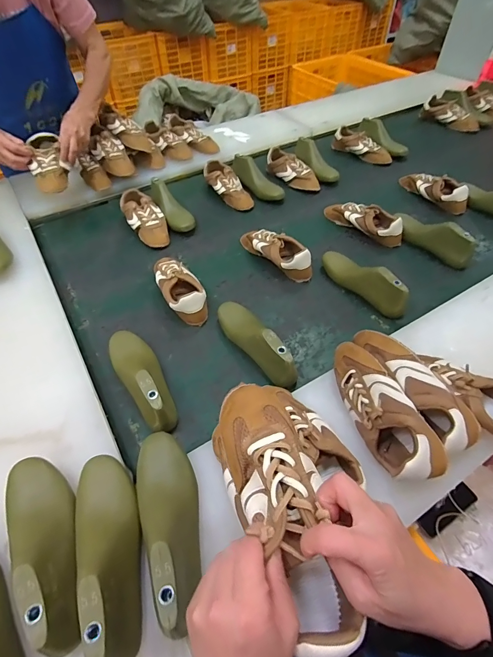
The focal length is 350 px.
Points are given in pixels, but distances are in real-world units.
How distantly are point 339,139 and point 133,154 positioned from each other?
71.0 centimetres

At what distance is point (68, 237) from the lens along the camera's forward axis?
0.986 m

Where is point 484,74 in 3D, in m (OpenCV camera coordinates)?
(1.140, -1.218, 1.661)

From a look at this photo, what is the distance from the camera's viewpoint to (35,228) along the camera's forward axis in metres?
0.988

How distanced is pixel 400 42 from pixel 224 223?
2056mm

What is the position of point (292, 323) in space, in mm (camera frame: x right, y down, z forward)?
(99, -10, 740)

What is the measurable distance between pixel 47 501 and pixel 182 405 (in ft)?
0.785

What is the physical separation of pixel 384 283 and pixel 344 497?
1.786 feet

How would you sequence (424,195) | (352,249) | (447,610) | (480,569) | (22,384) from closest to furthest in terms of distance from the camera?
1. (447,610)
2. (22,384)
3. (480,569)
4. (352,249)
5. (424,195)

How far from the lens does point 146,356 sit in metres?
0.659

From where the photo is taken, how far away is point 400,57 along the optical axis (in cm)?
210.7

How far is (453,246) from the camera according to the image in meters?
0.825

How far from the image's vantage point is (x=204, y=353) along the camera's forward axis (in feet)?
2.288

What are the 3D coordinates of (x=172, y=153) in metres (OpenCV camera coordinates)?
(-0.239, -0.569, 1.129)

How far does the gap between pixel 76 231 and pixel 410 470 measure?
1007 mm

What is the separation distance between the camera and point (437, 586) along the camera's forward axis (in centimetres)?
24.8

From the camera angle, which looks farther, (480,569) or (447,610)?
(480,569)

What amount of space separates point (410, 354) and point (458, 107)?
1.384m

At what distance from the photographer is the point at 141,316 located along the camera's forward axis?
2.512 ft

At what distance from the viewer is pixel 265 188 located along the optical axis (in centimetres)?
104.1

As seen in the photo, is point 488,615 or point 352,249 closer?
point 488,615

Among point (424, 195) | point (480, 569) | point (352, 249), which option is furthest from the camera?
point (424, 195)

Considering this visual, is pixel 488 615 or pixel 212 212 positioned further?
pixel 212 212
